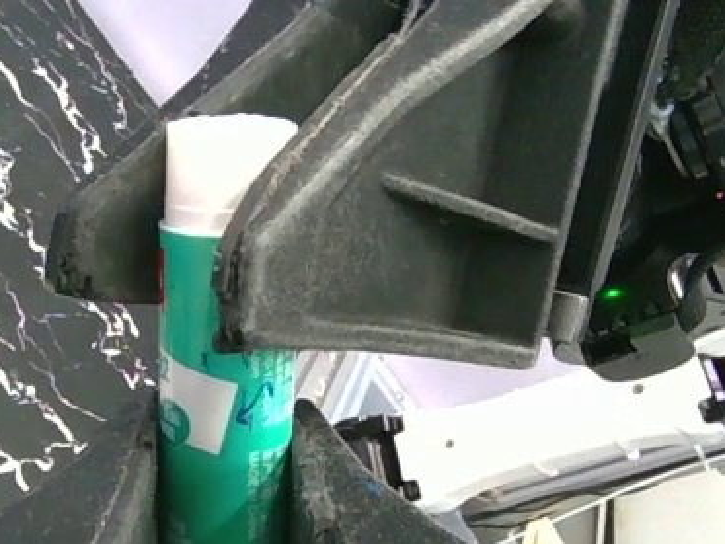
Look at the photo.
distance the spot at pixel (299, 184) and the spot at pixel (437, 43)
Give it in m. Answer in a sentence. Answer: The vector from the spot at pixel (299, 184) to the spot at pixel (437, 43) has a length of 0.036 m.
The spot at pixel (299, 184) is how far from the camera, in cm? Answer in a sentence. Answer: The z-distance from the camera to the spot at pixel (299, 184) is 10.4 cm.
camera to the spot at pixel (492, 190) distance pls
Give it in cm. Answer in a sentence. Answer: In this image, the depth of the spot at pixel (492, 190) is roughly 15.6 cm.
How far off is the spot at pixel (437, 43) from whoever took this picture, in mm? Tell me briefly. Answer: The spot at pixel (437, 43) sits 125 mm from the camera.
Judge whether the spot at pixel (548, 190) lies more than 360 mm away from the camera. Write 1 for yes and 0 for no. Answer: 0
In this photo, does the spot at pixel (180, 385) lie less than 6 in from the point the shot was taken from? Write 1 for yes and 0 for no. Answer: 1
